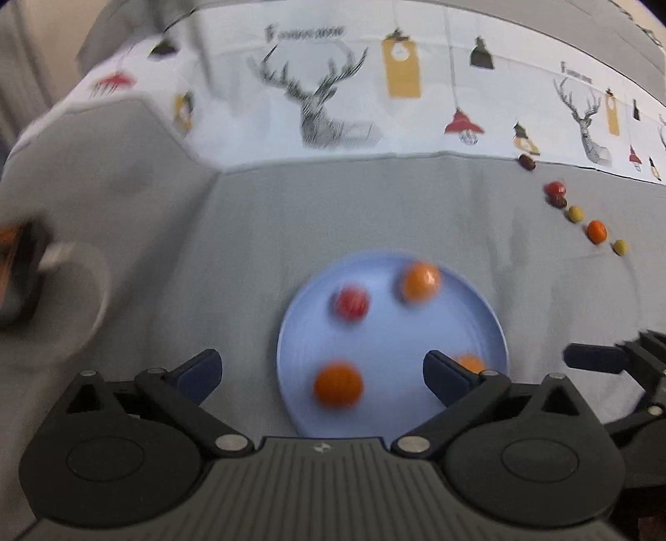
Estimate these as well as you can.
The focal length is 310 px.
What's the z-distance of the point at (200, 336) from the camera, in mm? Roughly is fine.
260 millimeters
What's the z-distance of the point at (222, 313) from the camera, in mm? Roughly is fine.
278 millimeters
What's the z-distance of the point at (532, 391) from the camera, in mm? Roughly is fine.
80 millimeters
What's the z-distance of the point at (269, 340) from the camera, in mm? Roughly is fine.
266 millimeters
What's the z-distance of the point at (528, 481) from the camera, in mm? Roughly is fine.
41 millimeters
